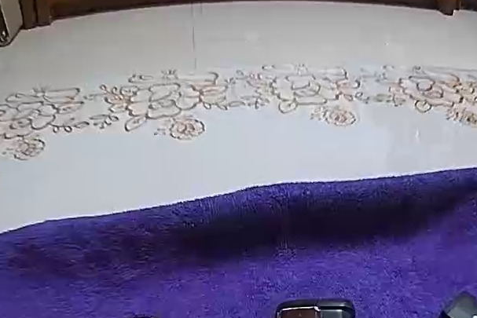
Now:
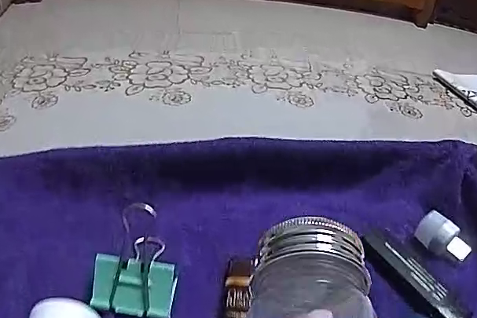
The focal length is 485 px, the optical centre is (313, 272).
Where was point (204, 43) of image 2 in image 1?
[222, 54]
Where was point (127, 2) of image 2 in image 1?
[140, 17]
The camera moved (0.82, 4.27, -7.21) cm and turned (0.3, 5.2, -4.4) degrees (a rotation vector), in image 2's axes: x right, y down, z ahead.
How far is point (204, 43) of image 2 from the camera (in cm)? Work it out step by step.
In image 1: (222, 54)
Lens distortion: too large to triangulate
Depth by eye ~ 141.1 cm
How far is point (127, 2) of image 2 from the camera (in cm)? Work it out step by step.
In image 1: (140, 17)
Lens distortion: too large to triangulate
Depth by eye ~ 156.8 cm
